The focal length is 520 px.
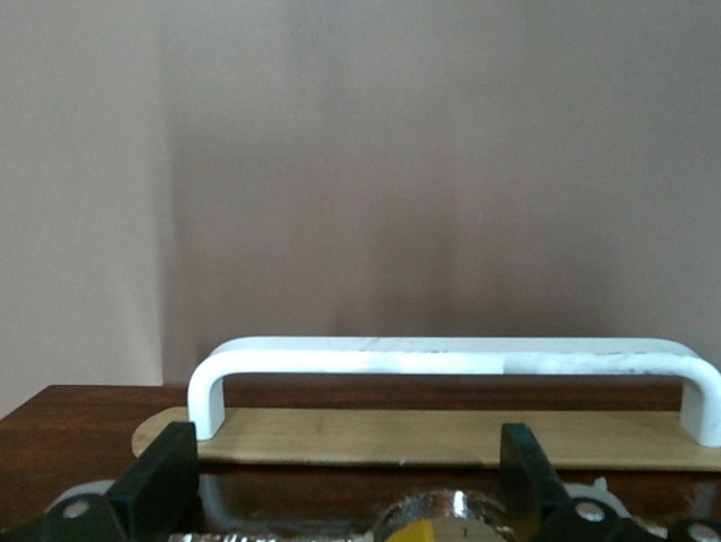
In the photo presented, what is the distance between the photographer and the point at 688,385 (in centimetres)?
17.2

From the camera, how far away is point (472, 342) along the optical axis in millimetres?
178

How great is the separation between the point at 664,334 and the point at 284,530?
0.264 m

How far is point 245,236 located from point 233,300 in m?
0.043

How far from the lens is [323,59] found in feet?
0.901

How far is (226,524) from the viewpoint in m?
0.149

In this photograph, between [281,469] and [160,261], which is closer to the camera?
[281,469]

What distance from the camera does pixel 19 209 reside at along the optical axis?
315mm

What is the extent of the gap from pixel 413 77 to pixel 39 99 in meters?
0.211

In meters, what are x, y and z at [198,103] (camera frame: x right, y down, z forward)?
(-0.090, -0.094, 0.288)

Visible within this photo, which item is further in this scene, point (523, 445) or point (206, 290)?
point (206, 290)

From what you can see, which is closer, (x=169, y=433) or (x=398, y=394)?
(x=169, y=433)

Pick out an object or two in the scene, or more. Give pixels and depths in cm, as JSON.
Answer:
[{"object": "white bar handle", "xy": [456, 354], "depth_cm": 17.1}]

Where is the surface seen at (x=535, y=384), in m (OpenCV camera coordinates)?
(0.073, 0.047, 0.213)

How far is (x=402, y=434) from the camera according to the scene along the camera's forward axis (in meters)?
0.181

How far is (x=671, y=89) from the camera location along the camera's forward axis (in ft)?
0.864

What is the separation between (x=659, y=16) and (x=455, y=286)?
0.179 m

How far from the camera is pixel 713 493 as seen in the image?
15.4 cm
